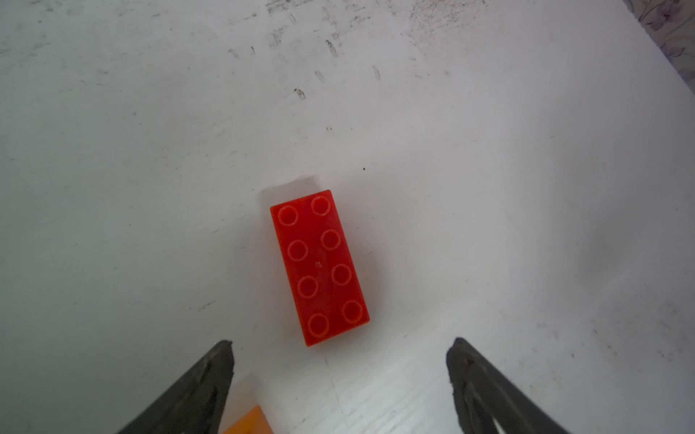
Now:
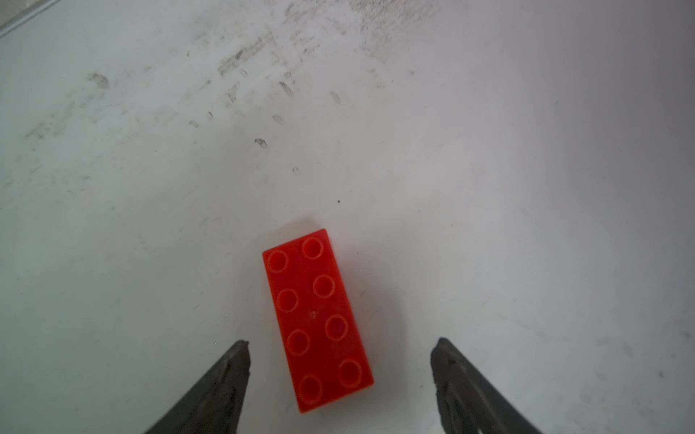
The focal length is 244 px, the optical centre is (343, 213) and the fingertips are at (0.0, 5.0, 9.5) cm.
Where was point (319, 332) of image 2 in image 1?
[326, 278]
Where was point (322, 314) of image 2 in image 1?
[329, 262]
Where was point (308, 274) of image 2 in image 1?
[317, 228]
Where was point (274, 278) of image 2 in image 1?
[284, 230]
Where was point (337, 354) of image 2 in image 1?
[342, 296]
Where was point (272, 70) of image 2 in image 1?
[321, 26]
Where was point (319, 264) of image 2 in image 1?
[327, 220]
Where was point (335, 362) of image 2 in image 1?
[340, 302]
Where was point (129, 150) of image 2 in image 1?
[158, 58]
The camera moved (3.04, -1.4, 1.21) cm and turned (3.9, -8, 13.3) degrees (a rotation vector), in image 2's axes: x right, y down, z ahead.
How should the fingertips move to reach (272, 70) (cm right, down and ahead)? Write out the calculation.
Match in image 1: (321, 26)
Lens distortion: small
Corrected for the turn = (321, 26) rotated by (-3.9, 8, -13.3) degrees = (317, 59)
Disparity in x = 317 - 272 = 45 px
Pixels from centre = 317 - 343 = -26 px
Depth = (focal length · move right - pixels from centre · move ahead) / disparity = (244 · 3.04 - (-26) · 1.21) / 45 = (741.76 - (-31.46)) / 45 = 773.22 / 45 = 17.2 cm
Right of the camera ≈ -5.0 cm
Down from the camera ≈ -9.4 cm
Offset = (right, down, depth) - fingertips = (-5.0, -9.4, 17.2) - (0.0, 5.0, 9.5) = (-5.0, -14.4, 7.7) cm
Would closing now pinch that exact spot? no
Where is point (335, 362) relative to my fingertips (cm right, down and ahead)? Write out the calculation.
Match in image 1: (340, 302)
Lens distortion: small
Corrected for the turn = (340, 302) rotated by (-3.9, 8, -13.3) degrees = (398, 317)
Disparity in x = 398 - 335 = 63 px
Pixels from centre = 398 - 343 = 55 px
Depth = (focal length · move right - pixels from centre · move ahead) / disparity = (244 · 3.04 - 55 · 1.21) / 63 = (741.76 - 66.55) / 63 = 675.21 / 63 = 10.7 cm
Right of the camera ≈ -0.4 cm
Down from the camera ≈ 6.2 cm
Offset = (right, down, depth) - fingertips = (-0.4, 6.2, 10.7) - (0.0, 5.0, 9.5) = (-0.4, 1.2, 1.2) cm
Would closing now pinch that exact spot? maybe
